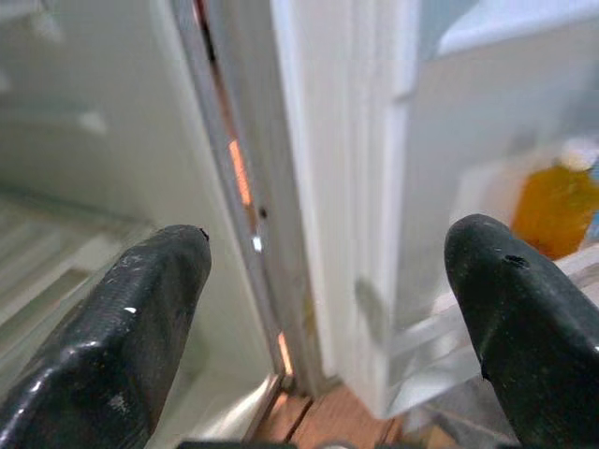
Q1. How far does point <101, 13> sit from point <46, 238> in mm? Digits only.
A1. 176

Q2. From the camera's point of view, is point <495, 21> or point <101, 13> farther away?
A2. point <101, 13>

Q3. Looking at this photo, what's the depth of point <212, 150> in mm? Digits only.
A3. 258

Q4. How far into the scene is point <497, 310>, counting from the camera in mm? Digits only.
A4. 74

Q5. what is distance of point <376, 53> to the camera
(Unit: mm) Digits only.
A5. 150

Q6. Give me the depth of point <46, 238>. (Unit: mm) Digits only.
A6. 295

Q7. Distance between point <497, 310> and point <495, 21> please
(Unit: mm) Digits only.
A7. 157

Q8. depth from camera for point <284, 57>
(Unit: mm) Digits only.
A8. 207

